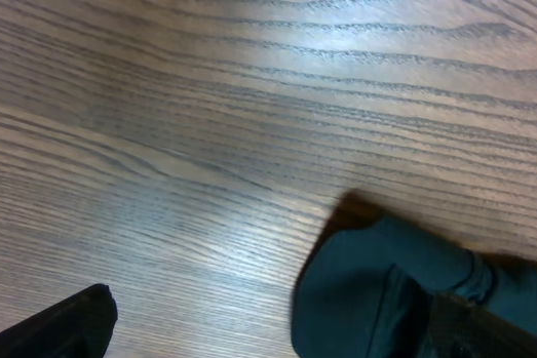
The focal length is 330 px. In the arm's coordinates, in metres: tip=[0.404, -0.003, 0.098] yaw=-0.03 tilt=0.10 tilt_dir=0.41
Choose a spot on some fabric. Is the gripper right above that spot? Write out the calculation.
Fabric: pixel (379, 268)
Spot straight below the gripper: (256, 170)
Error right in the image ≈ 0.079 m
Error up in the image ≈ -0.069 m
Image right, in the arm's axes = (cos(yaw), sin(yaw)) = (cos(-0.03), sin(-0.03)) = (1.000, -0.030)
Image up, in the arm's axes = (-sin(yaw), cos(yaw)) = (0.030, 1.000)
Move = error right × image right + error up × image up = 0.079 × (1.000, -0.030) + (-0.069) × (0.030, 1.000) = (0.077, -0.071) m
Goal = tip + move = (0.404, -0.003) + (0.077, -0.071) = (0.481, -0.074) m
Distance to move = √(0.077² + (-0.071)²) = 0.105 m
Lined up (within 0.02 m)? 0.105 ≥ 0.02, so no
